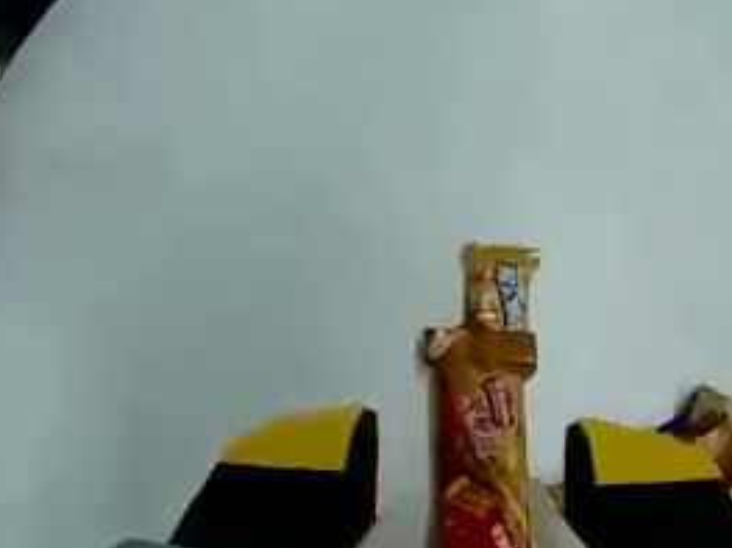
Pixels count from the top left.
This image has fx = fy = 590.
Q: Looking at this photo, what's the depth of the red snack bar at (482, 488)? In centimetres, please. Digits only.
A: 16.9
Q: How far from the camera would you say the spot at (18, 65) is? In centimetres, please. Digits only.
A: 25.8
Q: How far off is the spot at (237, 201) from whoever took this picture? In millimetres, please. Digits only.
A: 225
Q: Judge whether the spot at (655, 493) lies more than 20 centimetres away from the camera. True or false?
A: false
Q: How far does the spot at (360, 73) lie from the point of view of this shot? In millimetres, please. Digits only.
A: 250
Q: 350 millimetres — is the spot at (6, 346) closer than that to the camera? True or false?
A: true
